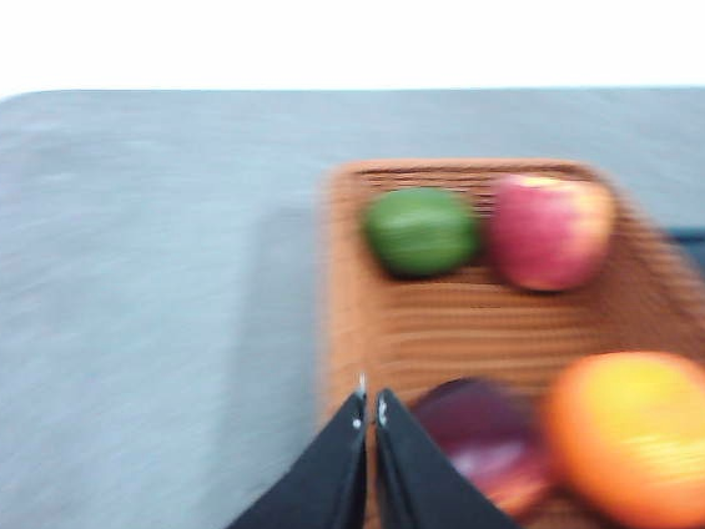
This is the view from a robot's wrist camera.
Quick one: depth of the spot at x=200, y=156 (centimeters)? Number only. 56.4
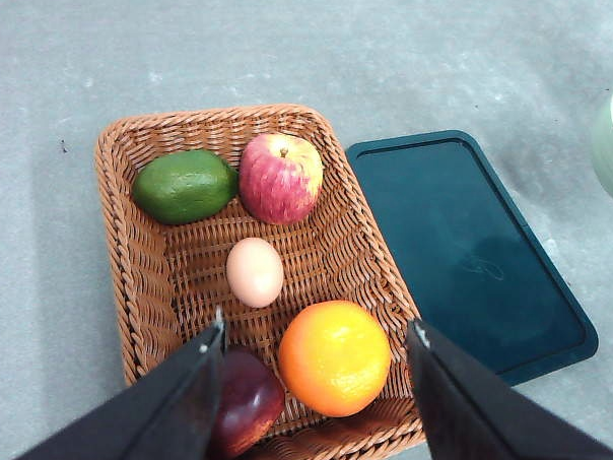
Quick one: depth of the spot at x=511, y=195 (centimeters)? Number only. 49.7
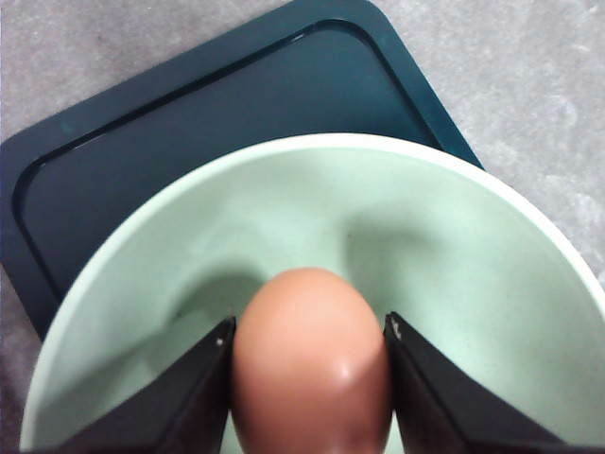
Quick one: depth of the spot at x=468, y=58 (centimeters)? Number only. 17.7
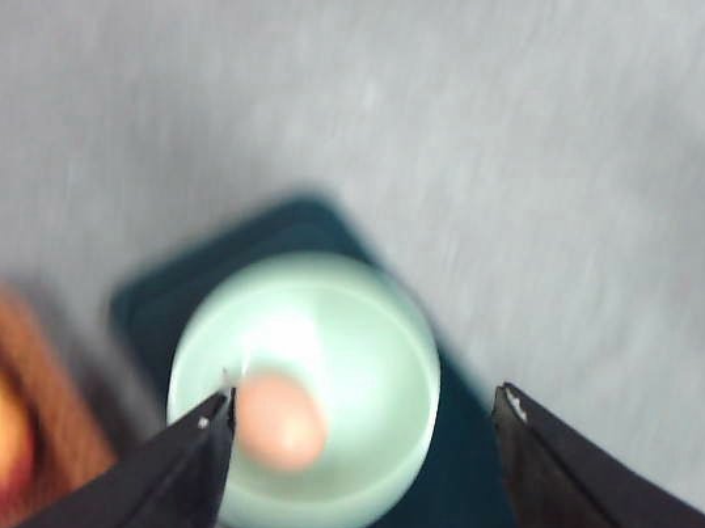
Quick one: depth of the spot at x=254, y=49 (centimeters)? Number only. 46.3
